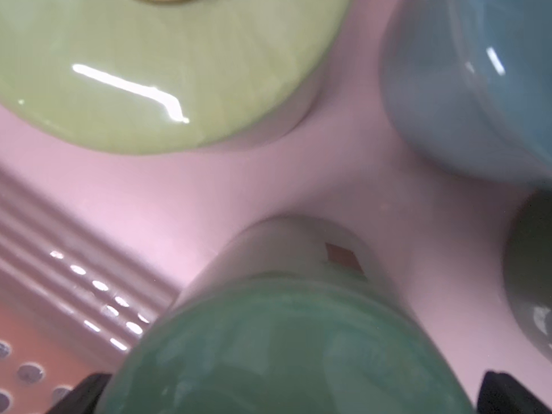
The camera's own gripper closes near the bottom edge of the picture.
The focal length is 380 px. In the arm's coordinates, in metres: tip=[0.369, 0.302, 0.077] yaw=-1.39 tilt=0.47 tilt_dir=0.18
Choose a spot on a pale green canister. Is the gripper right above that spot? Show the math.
Pale green canister: pixel (139, 75)
Where the gripper would land: (298, 392)
Error right in the picture ≈ -0.026 m
Error up in the picture ≈ 0.065 m
Picture right, in the arm's axes = (cos(yaw), sin(yaw)) = (cos(-1.39), sin(-1.39)) = (0.180, -0.984)
Picture up, in the arm's axes = (-sin(yaw), cos(yaw)) = (0.984, 0.180)
Move = error right × picture right + error up × picture up = -0.026 × (0.180, -0.984) + 0.065 × (0.984, 0.180) = (0.059, 0.037) m
Target = tip + move = (0.369, 0.302) + (0.059, 0.037) = (0.428, 0.339) m
Distance to move = √(0.059² + 0.037²) = 0.070 m
Lined up (within 0.02 m)? 0.070 ≥ 0.02, so no
